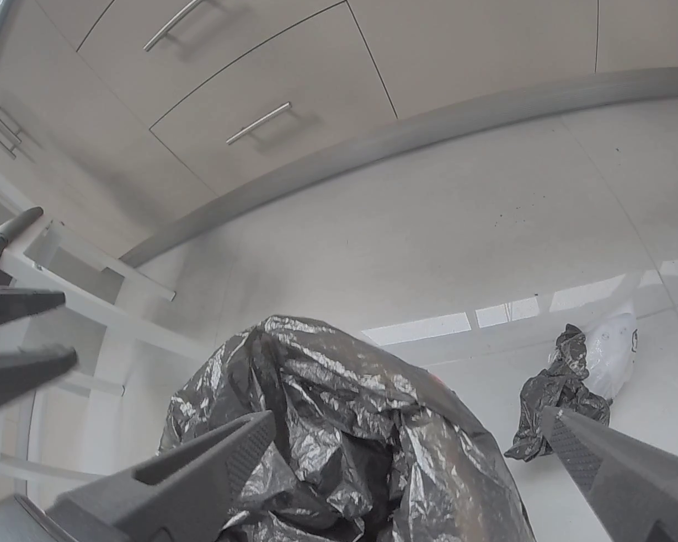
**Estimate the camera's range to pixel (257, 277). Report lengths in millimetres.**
Approximately 631 millimetres

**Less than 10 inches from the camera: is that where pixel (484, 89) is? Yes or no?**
No

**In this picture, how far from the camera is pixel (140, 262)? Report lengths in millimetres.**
Approximately 1072 millimetres

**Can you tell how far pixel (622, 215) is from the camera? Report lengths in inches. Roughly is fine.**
Approximately 12 inches

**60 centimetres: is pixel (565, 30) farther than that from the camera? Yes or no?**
No

